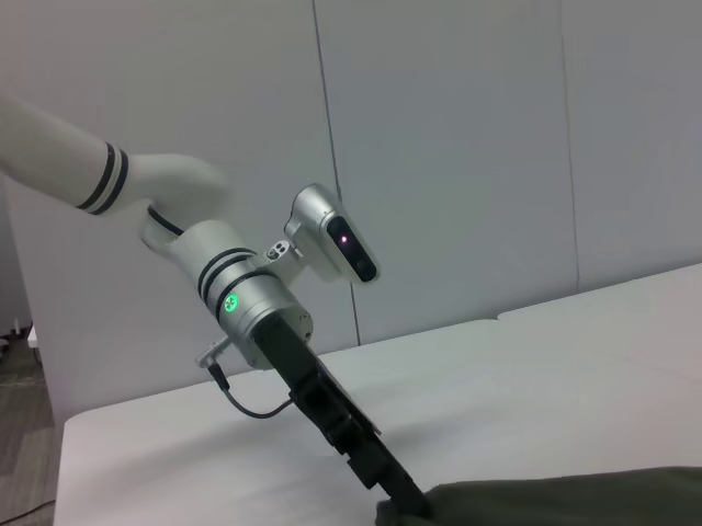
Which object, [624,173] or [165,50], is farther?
[624,173]

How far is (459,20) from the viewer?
938 mm

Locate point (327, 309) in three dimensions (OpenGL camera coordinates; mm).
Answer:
(-41, -61, -922)

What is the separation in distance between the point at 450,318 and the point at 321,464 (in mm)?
452

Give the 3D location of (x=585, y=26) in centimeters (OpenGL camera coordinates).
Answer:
(34.5, 36.2, -101.5)

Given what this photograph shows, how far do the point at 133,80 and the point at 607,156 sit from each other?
0.71m

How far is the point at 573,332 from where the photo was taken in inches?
34.11

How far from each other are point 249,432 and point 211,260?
233 mm

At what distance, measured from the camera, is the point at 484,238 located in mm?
1001

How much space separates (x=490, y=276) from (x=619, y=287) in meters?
0.22

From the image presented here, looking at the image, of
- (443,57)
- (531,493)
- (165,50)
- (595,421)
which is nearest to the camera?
(531,493)

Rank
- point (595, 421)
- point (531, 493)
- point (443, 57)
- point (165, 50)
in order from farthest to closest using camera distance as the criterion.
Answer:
point (443, 57) > point (165, 50) > point (595, 421) > point (531, 493)

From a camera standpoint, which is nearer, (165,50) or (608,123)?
(165,50)

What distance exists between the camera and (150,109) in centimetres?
80.8

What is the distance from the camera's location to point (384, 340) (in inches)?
37.39

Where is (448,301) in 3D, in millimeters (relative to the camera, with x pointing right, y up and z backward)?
(136, -54, -991)

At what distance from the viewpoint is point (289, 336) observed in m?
0.48

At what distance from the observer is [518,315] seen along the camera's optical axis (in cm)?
98.9

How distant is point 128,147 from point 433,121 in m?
0.41

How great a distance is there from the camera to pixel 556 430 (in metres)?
0.59

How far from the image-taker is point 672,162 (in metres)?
1.11

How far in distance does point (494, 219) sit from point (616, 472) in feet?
1.87

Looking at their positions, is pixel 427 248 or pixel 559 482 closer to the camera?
pixel 559 482
